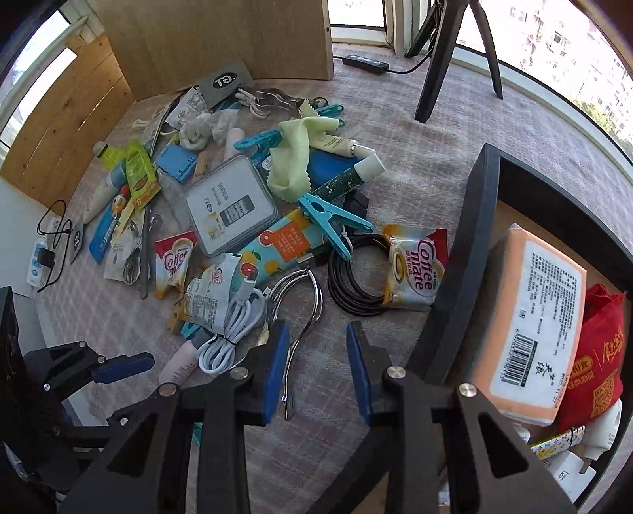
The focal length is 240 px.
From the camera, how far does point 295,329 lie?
0.574 feet

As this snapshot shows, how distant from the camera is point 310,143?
199 millimetres

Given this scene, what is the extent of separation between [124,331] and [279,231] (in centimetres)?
22.1

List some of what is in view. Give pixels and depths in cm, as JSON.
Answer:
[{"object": "metal clamp", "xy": [319, 304], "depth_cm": 17.6}, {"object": "black tray", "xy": [467, 253], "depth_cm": 12.5}]

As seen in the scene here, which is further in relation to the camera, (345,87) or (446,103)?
(345,87)

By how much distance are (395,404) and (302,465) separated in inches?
5.53

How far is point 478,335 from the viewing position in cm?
11.4

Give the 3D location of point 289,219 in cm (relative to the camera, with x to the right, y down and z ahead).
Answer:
(-2.1, -3.3, 17.8)

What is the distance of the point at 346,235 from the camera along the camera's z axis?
0.167 m

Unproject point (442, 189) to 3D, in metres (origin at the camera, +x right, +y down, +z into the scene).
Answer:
(0.107, -0.064, 0.183)

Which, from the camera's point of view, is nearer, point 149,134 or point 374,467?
point 374,467

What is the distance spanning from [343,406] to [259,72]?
411 millimetres

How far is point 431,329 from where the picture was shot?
13.6cm

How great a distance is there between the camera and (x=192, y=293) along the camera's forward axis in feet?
0.570

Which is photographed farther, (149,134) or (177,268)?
(149,134)

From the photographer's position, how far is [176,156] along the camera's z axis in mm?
247

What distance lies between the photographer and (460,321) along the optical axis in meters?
0.111

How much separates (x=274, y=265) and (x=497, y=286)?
0.498ft
